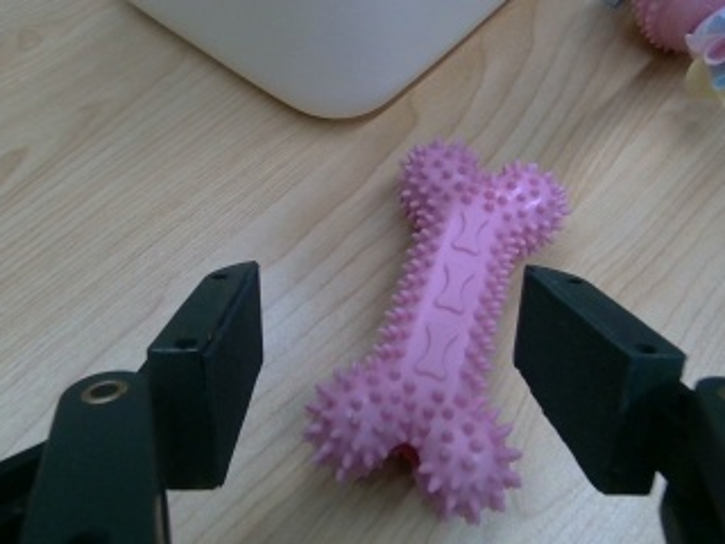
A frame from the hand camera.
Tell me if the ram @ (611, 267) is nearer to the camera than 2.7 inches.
Not in this picture.
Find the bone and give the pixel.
(445, 329)
